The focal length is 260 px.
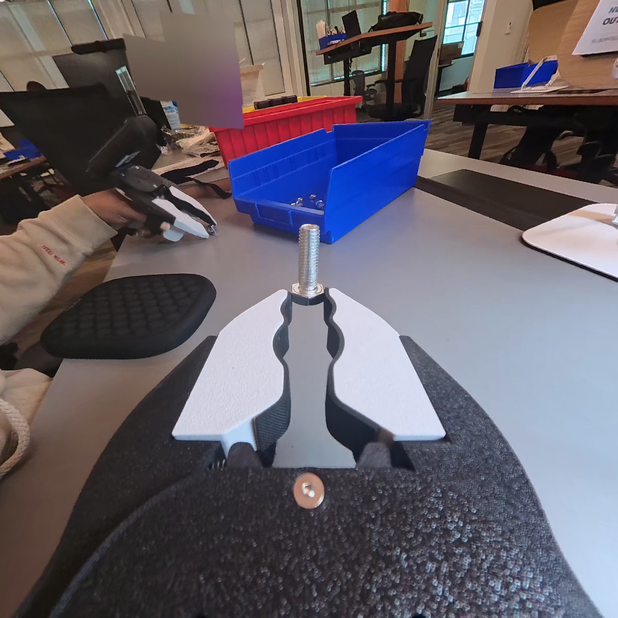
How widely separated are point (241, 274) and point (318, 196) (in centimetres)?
28.2

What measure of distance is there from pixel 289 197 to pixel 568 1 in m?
1.905

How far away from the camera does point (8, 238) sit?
349 millimetres

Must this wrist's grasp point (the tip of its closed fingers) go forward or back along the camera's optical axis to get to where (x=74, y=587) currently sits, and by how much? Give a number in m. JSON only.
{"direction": "back", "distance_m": 0.104}

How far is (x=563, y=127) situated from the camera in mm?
1295

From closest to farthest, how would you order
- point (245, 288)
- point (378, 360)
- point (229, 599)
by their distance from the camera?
1. point (229, 599)
2. point (378, 360)
3. point (245, 288)

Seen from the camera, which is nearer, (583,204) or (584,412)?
(584,412)

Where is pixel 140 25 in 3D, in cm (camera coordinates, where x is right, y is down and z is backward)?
(-303.4, -509.7, -466.8)

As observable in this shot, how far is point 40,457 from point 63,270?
0.986ft

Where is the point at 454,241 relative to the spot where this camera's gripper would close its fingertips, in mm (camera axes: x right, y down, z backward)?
(190, -80, -194)

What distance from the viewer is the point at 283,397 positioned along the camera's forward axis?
0.237 feet

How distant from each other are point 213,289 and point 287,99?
2.905ft

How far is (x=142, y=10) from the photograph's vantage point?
180.41 inches

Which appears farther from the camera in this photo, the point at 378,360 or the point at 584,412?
the point at 584,412

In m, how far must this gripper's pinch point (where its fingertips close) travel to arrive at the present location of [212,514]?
0.109

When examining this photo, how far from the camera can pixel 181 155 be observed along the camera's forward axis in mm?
1023

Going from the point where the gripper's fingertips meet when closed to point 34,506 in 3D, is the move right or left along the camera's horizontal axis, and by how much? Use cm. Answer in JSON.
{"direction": "left", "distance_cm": 18.0}

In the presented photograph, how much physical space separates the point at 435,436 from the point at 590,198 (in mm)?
520

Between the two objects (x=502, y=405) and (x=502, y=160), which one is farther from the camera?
(x=502, y=160)

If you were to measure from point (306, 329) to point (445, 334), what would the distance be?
0.127 meters

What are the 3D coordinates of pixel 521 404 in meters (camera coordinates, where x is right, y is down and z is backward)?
(0.144, 0.065, -0.176)

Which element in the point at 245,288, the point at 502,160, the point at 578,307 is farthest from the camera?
the point at 502,160

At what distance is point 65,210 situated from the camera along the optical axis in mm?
384

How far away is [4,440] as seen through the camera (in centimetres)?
20.7

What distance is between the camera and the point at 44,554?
0.150 m

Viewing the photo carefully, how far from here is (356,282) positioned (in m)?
0.301

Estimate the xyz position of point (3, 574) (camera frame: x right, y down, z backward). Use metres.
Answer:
(-0.172, 0.149, -0.146)
